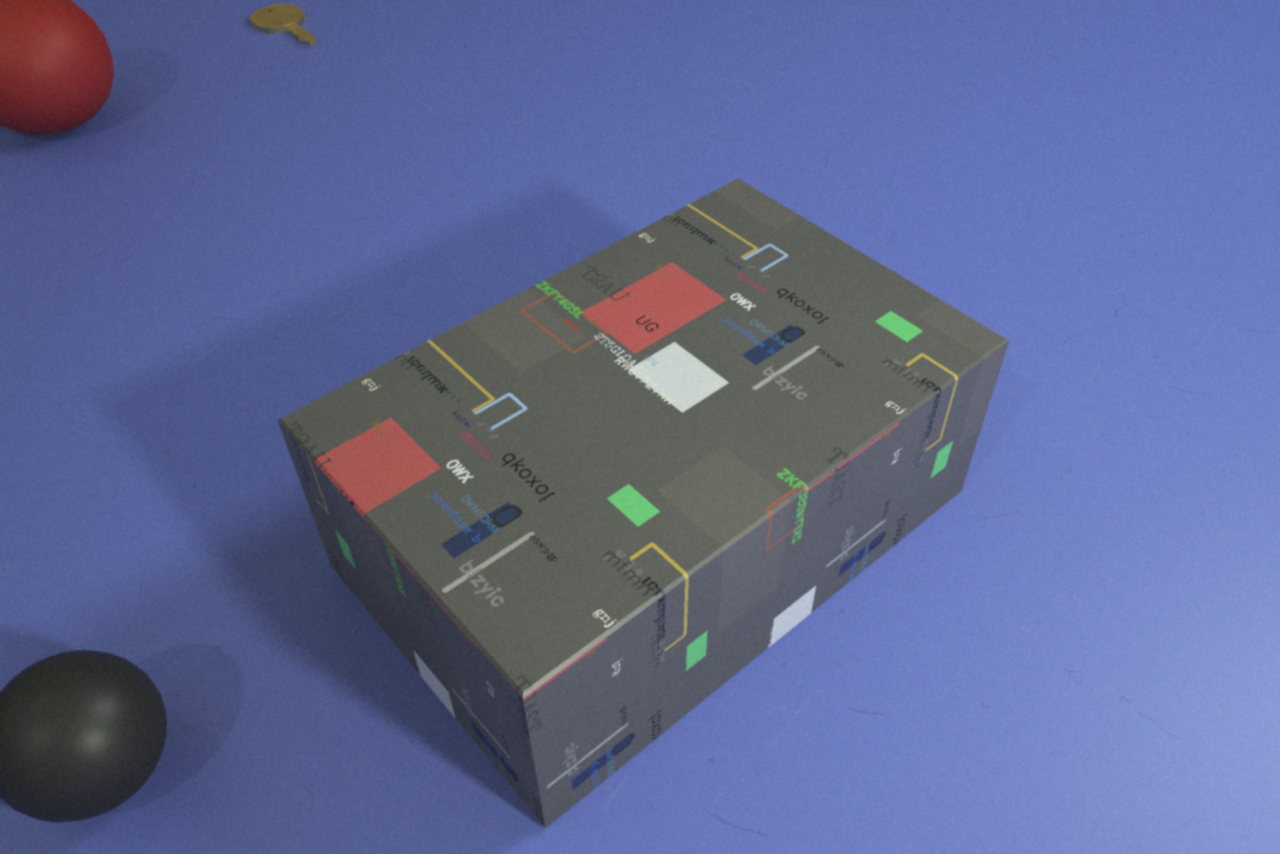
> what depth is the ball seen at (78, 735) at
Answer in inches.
9.5
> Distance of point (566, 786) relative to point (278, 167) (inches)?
12.6
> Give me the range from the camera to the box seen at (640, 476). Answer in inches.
10.0
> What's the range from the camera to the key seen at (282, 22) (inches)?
21.6
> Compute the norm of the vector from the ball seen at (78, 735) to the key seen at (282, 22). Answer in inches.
16.5
